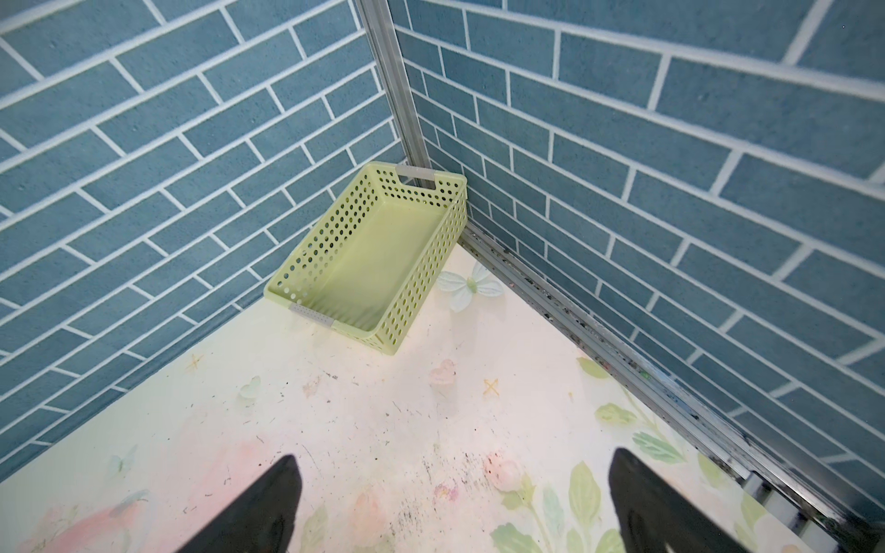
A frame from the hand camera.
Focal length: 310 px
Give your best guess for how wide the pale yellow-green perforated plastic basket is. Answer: Roughly 22.4 cm
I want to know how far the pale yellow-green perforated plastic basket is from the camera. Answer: Roughly 55.3 cm
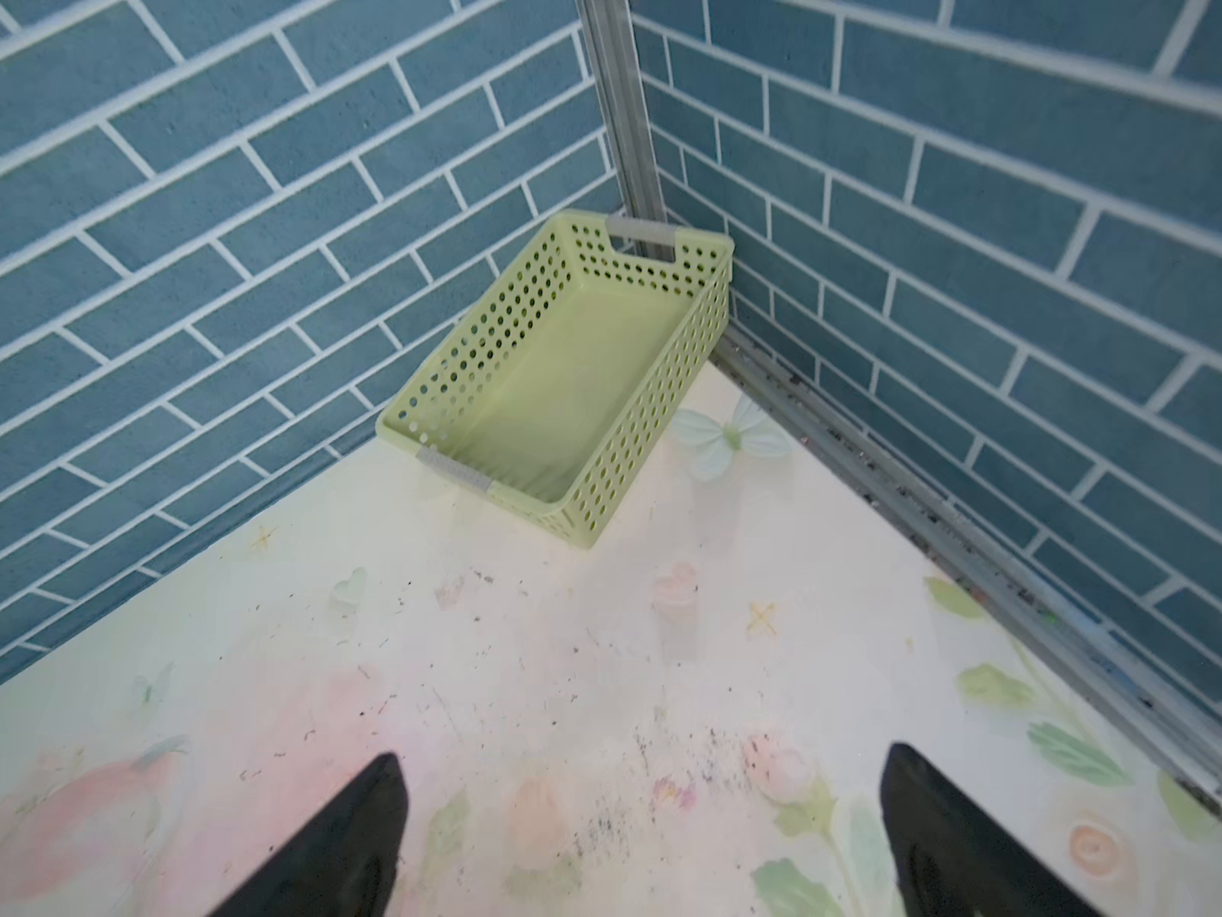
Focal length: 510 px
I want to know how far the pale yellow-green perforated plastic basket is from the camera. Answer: Roughly 53.0 cm
